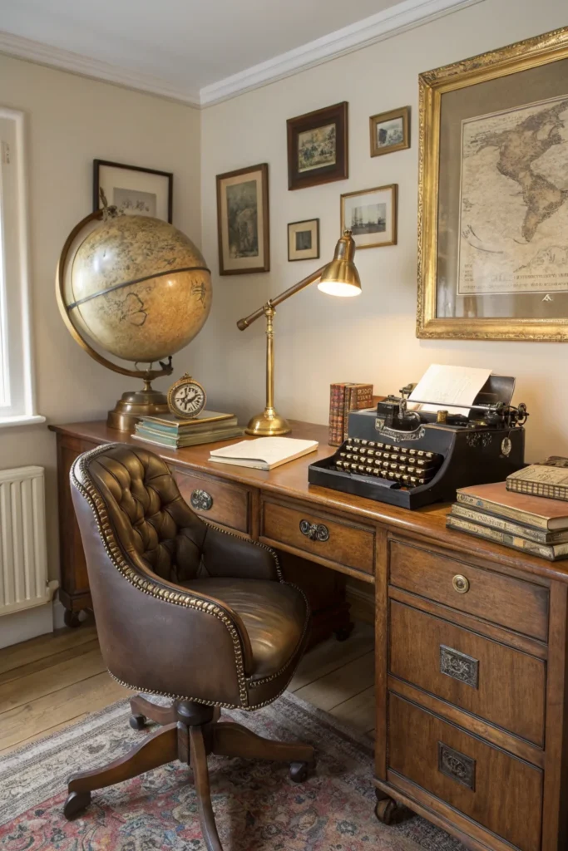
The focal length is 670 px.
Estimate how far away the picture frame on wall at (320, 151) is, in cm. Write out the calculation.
Endpoints: (317, 110), (317, 186)
Physical size ≈ 33.0 cm
Size in pixels = 186 − 110 = 76 px
Distance from the camera = focal length × physical size ÷ size in pixels = 670 × 33.0 ÷ 76 = 290.9 cm
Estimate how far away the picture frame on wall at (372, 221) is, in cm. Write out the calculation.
Endpoints: (368, 189), (368, 248)
Physical size ≈ 24.3 cm
Size in pixels = 248 − 189 = 59 px
Distance from the camera = focal length × physical size ÷ size in pixels = 670 × 24.3 ÷ 59 = 275.9 cm
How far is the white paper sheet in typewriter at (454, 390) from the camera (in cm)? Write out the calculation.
Endpoints: (407, 406), (491, 370)
Physical size ≈ 29.0 cm
Size in pixels = √((491 − 407)² + (406 − 370)²) = 91 px
Distance from the camera = focal length × physical size ÷ size in pixels = 670 × 29.0 ÷ 91 = 213.5 cm
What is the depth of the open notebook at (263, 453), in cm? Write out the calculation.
Endpoints: (211, 450), (315, 450)
Physical size ≈ 36.8 cm
Size in pixels = 315 − 211 = 104 px
Distance from the camera = focal length × physical size ÷ size in pixels = 670 × 36.8 ÷ 104 = 237.1 cm
